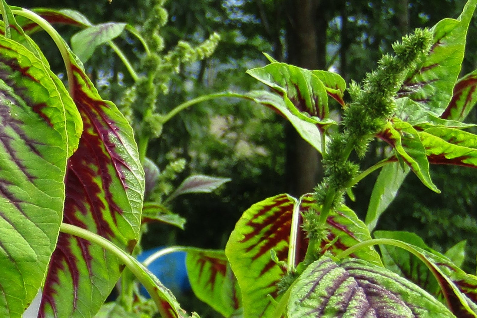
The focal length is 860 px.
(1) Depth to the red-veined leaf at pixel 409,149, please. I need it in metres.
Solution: 0.450 m.
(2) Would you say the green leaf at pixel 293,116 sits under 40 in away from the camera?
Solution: Yes.
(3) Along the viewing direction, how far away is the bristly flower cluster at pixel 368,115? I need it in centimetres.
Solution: 45.1 cm.
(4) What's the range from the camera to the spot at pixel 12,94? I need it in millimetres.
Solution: 367 mm.
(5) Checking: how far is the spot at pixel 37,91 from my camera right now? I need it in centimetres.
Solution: 36.7 cm.
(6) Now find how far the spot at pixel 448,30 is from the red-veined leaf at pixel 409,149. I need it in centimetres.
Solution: 9.0 cm.
